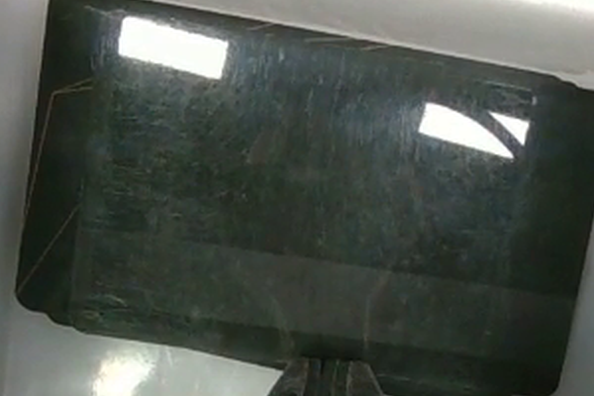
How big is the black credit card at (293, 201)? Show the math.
Real size ~ 9.4 cm
Edges: (34, 150), (583, 260)
Apparent size = sqrt((583 - 34)**2 + (260 - 150)**2) = 560 px
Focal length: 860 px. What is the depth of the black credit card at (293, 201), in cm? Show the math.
Distance from the camera = focal length * real size / apparent size = 860 * 9.4 / 560 = 14.4 cm
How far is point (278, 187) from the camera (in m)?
0.144
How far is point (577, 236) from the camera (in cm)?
14.7
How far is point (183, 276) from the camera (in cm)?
14.7
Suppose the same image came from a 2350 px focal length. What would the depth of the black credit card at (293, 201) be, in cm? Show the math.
Distance from the camera = focal length * real size / apparent size = 2350 * 9.4 / 560 = 39.4 cm
